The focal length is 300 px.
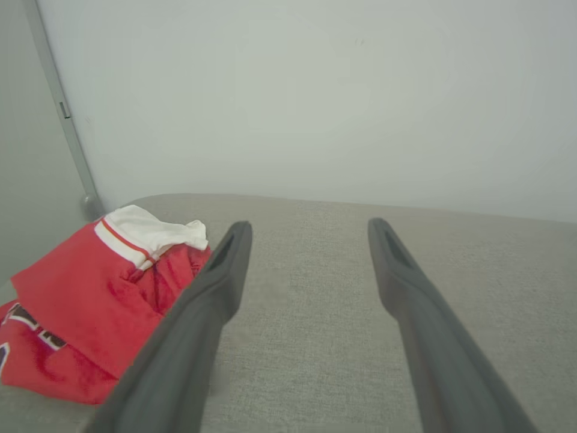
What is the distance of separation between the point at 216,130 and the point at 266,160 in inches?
4.98

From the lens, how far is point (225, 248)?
3.67 inches

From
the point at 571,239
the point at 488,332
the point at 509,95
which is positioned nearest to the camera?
the point at 488,332

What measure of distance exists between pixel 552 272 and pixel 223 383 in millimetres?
365

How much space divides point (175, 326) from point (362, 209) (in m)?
0.419

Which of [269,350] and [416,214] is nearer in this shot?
[269,350]

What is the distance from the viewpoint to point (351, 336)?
0.248 meters

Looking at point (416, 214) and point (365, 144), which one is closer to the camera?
point (416, 214)

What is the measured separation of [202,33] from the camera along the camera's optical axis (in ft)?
1.893

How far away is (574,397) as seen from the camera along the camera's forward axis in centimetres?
18.8

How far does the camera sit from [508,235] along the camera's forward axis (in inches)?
14.80

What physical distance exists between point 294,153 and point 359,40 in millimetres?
258

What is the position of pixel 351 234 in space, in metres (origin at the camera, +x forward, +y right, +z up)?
(0.387, 0.084, -0.024)

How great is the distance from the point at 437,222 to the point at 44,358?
17.44 inches

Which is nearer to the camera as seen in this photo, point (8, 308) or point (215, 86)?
point (8, 308)

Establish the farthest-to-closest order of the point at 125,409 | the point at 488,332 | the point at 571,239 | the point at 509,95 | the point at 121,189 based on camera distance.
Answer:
the point at 121,189 → the point at 509,95 → the point at 571,239 → the point at 488,332 → the point at 125,409

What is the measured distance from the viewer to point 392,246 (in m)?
0.087

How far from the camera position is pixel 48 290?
9.74 inches

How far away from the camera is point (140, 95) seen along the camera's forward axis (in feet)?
2.184

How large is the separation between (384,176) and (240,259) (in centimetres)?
59.5

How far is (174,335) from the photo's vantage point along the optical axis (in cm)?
6.7

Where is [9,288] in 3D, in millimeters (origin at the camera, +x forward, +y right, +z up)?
(339, -298, -77)

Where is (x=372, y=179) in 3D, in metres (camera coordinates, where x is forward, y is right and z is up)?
(0.642, 0.189, 0.083)
